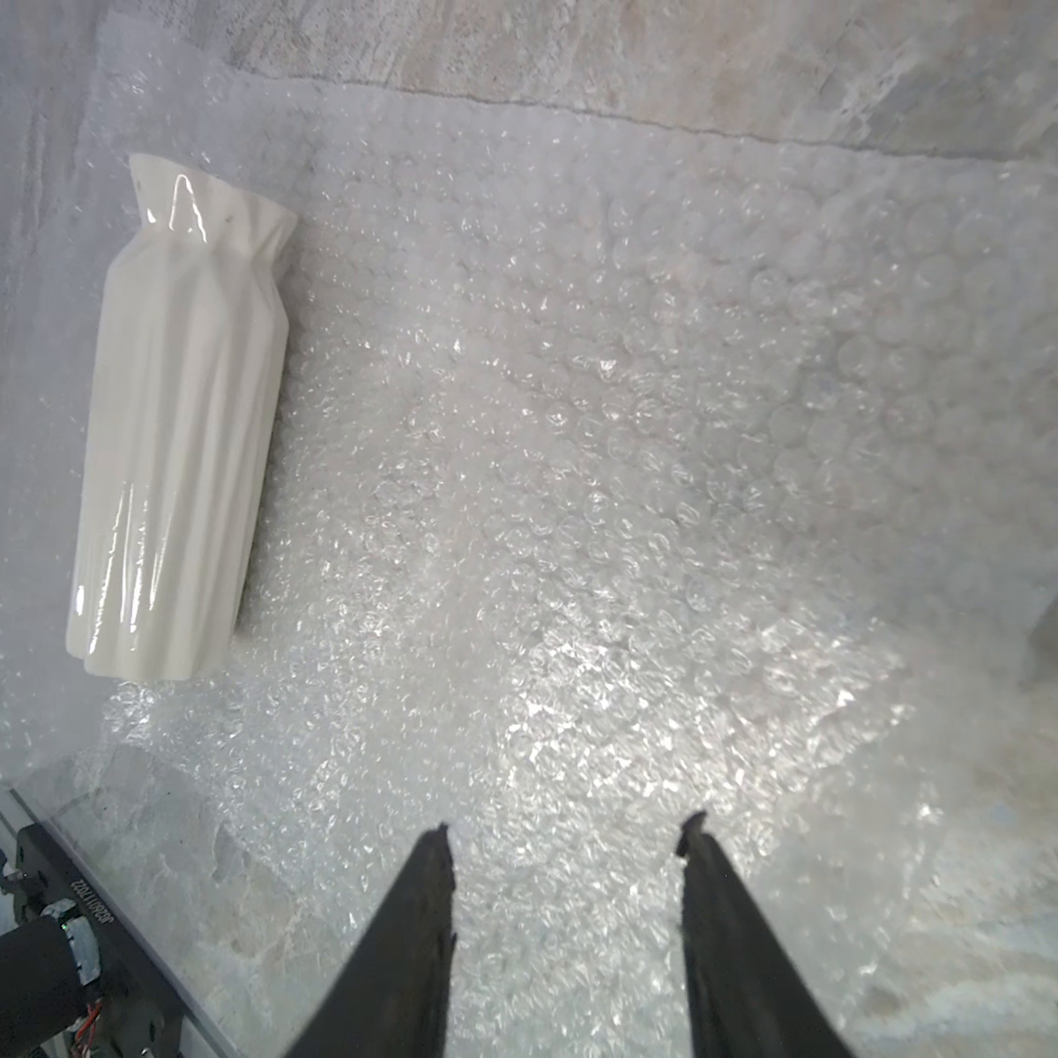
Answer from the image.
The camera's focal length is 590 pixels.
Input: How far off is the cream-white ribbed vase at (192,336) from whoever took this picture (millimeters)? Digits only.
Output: 223
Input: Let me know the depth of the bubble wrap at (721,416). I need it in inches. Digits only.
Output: 6.6
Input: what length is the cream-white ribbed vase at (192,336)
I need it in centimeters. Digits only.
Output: 18.8
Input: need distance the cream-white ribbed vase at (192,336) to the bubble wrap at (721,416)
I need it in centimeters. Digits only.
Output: 19.8
